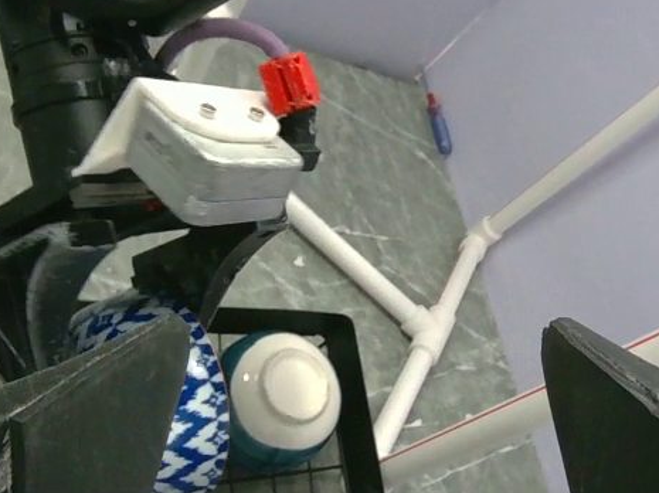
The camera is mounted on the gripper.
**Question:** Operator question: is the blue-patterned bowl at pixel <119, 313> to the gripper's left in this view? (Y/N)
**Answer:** Y

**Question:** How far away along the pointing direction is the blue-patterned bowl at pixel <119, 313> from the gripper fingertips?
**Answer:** approximately 79 millimetres

